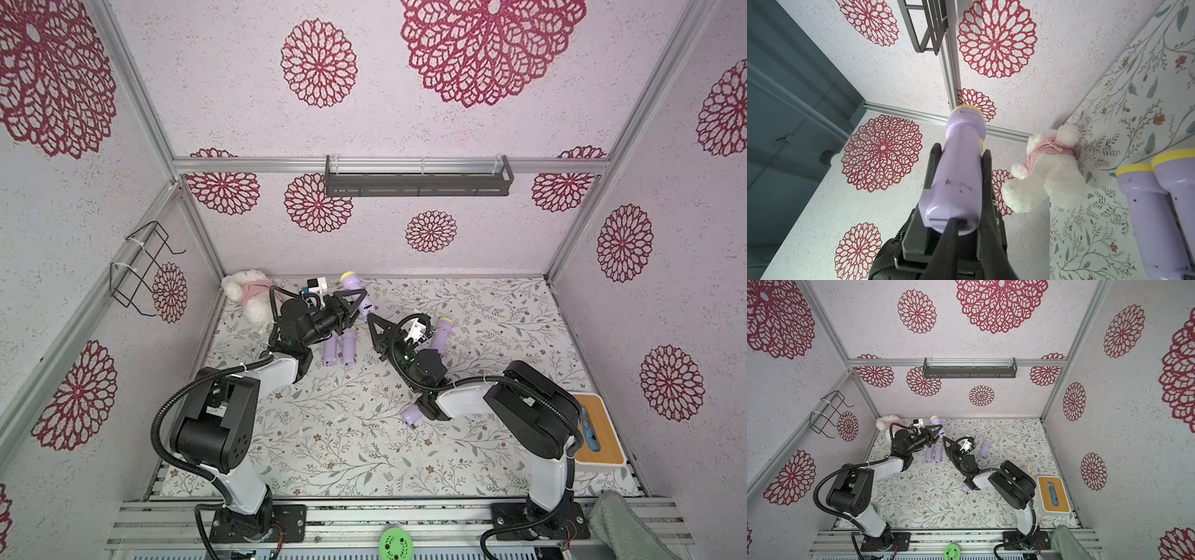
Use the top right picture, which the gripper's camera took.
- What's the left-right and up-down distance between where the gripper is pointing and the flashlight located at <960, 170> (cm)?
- 0.7 centimetres to the left; 2.5 centimetres up
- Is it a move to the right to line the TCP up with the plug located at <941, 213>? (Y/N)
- N
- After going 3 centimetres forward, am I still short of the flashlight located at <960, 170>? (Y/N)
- N
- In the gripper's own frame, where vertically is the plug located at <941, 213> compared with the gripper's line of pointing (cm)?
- 1.3 centimetres up
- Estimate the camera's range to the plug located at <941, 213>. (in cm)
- About 8.8 centimetres
